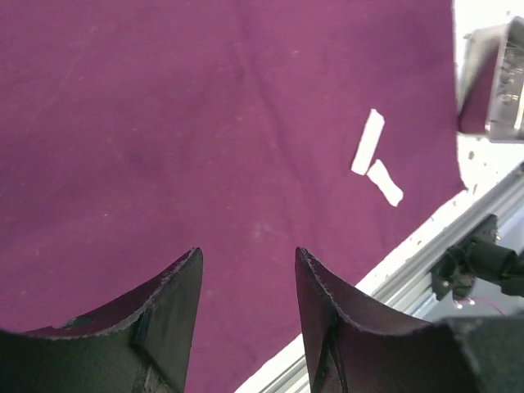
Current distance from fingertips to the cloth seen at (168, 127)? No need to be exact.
That's about 128 mm.

